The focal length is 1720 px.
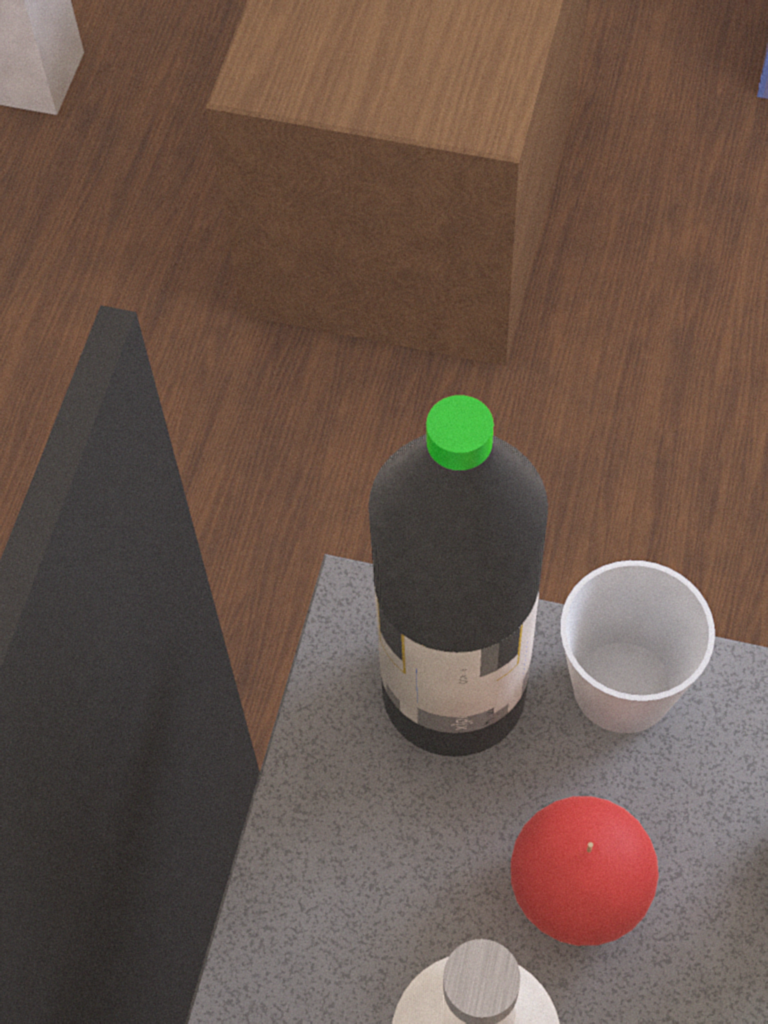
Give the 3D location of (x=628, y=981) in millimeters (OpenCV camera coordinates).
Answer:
(137, 262, 961)

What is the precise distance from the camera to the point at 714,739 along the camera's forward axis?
3.369ft

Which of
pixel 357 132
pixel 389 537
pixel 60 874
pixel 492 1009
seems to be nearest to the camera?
pixel 492 1009

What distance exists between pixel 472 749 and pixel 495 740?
0.049 ft

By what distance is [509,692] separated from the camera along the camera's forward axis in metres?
0.968

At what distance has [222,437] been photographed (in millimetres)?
2093

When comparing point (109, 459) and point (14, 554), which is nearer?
point (14, 554)

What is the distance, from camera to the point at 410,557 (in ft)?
2.691

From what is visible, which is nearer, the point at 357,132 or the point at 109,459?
the point at 109,459

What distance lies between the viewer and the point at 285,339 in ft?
7.079

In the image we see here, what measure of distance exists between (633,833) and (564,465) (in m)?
1.154

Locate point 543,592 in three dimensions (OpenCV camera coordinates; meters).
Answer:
(0.184, 0.093, 1.982)

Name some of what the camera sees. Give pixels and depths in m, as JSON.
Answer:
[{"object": "cup", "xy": [634, 643], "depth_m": 1.052}]

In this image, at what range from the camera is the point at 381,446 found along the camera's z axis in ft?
6.826

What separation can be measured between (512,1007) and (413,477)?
0.821 ft

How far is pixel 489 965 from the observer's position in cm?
66.8

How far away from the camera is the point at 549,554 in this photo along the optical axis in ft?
6.579

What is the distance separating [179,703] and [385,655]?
0.284m
